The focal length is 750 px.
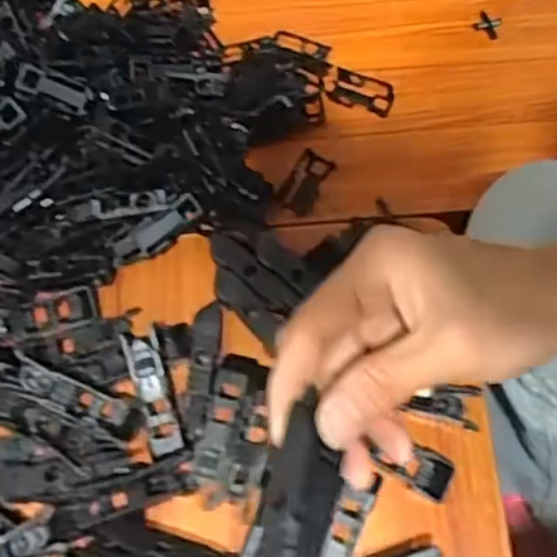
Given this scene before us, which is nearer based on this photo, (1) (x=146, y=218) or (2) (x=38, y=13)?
(1) (x=146, y=218)

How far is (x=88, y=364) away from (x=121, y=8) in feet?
0.76

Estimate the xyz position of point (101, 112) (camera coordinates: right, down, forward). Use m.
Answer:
(-0.092, -0.088, 0.391)

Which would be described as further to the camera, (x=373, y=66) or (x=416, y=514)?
(x=373, y=66)

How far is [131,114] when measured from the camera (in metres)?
0.40

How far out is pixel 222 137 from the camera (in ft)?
1.36

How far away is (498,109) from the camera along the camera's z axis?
17.26 inches

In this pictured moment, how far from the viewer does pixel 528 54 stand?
449 mm

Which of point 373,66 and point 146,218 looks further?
point 373,66

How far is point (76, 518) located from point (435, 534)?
0.549 feet

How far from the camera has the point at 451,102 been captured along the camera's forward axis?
1.449 ft

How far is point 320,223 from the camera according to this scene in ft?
1.38

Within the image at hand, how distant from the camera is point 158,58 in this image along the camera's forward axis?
426 millimetres

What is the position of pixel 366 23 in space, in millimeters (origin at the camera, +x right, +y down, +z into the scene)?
(57, -167, 466)

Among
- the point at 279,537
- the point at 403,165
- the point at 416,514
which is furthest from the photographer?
the point at 403,165

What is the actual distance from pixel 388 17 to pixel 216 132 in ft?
0.49

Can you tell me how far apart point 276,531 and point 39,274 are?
0.20 meters

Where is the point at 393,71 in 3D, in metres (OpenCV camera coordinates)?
(0.072, -0.131, 0.451)

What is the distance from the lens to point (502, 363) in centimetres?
25.3

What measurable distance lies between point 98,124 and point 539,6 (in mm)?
292

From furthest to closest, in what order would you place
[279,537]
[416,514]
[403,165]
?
[403,165]
[416,514]
[279,537]

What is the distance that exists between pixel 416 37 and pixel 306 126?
9.8 centimetres

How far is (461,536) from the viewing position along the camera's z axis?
366 mm
